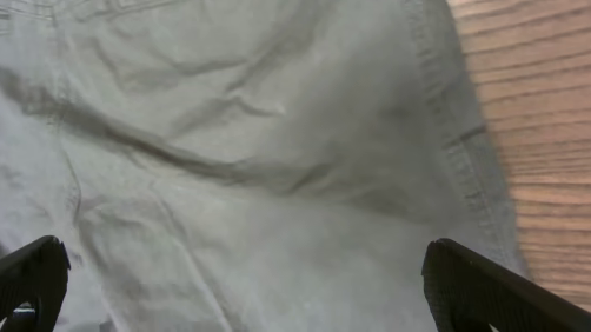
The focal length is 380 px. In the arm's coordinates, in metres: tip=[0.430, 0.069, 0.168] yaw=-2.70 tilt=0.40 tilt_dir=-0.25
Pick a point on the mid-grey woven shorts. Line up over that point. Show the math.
Mid-grey woven shorts: at (181, 97)
Going straight down, the gripper lands at: (327, 127)
Offset right in the image ≈ -0.111 m
Offset up in the image ≈ 0.016 m
Image right, in the arm's axes = (cos(yaw), sin(yaw)) = (cos(-2.70), sin(-2.70)) = (-0.904, -0.427)
Image up, in the arm's axes = (-sin(yaw), cos(yaw)) = (0.427, -0.904)
Move = offset right · image right + offset up · image up = -0.111 · (-0.904, -0.427) + 0.016 · (0.427, -0.904) = (0.107, 0.033) m
Target = tip + move = (0.430, 0.069) + (0.107, 0.033) = (0.537, 0.102) m
Length of the move = √(0.107² + 0.033²) = 0.112 m
Lined up already (within 0.02 m)? 0.112 ≥ 0.02, so no
